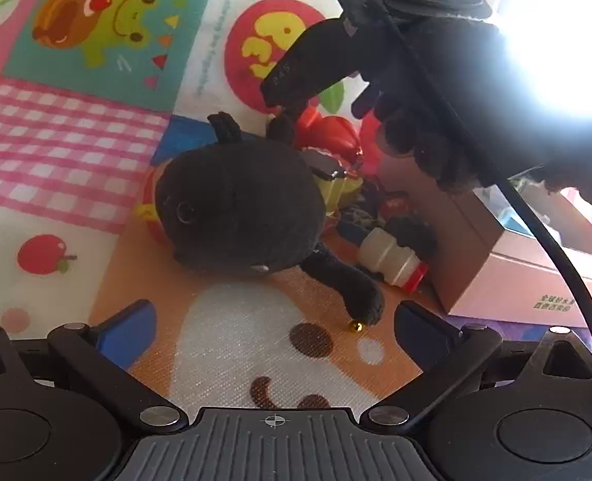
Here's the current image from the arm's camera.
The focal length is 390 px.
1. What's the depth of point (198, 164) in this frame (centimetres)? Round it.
17
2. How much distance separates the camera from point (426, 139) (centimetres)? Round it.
20
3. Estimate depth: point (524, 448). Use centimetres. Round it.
5
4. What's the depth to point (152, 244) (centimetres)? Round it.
21
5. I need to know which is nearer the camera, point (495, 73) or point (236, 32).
point (495, 73)
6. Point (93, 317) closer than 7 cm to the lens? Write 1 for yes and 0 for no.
0
